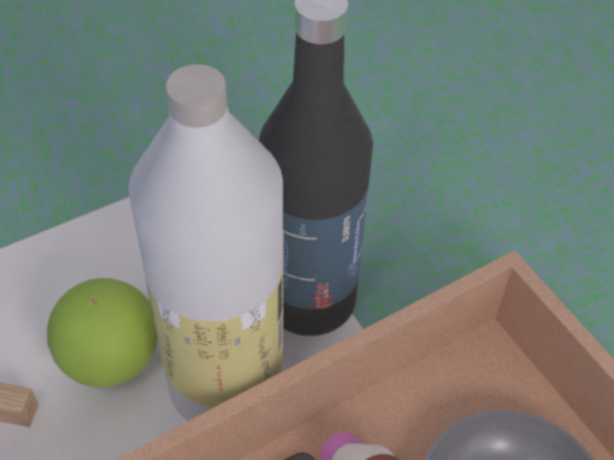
Prompt: Can you tell me whether the bottle at [210, 245] or the point at [314, 407] is closer to the camera?
Response: The bottle at [210, 245]

Prompt: Estimate the depth separation of the point at [401, 27] relative to the point at [490, 293]. Use m.
Response: Roughly 0.264 m

Prompt: Tell me if the point at [471, 71] is beyond 2 m from the camera.
Response: No

Prompt: How much distance separates the camera from the point at [411, 458] in m?
Response: Roughly 0.691 m

